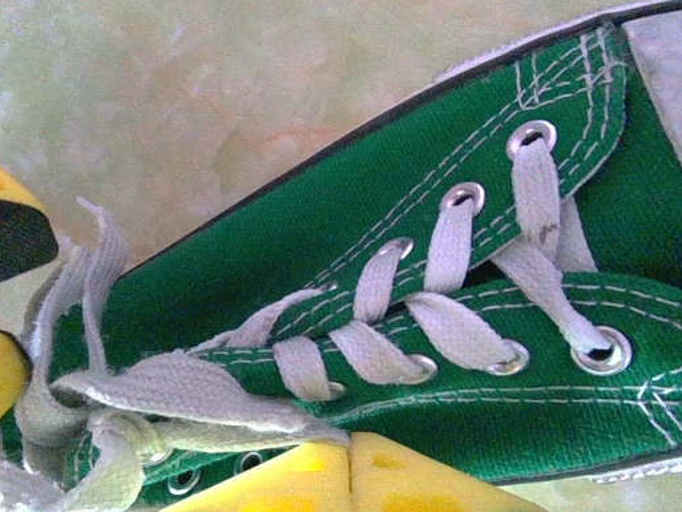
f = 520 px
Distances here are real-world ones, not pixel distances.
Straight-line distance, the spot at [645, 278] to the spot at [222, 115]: 5 in.
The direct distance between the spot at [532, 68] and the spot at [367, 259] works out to 2 in.
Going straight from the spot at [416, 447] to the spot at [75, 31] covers 7 in.
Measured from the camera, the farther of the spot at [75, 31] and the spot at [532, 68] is the spot at [75, 31].
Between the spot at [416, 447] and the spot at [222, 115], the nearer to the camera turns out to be the spot at [416, 447].
